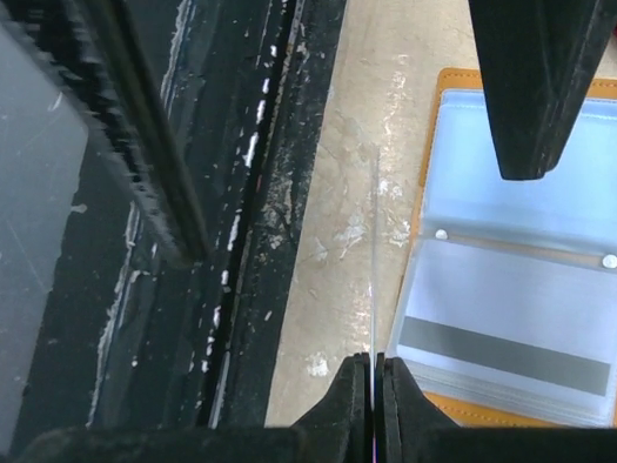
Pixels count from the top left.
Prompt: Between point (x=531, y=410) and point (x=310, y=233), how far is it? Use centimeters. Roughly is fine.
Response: ~13 centimeters

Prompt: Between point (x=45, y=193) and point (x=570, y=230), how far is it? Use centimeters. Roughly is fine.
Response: ~30 centimeters

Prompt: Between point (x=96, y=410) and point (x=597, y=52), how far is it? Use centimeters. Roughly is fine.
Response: ~29 centimeters

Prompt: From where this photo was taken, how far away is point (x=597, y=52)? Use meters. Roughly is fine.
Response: Roughly 0.09 meters.

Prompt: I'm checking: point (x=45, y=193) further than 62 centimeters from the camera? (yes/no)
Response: no

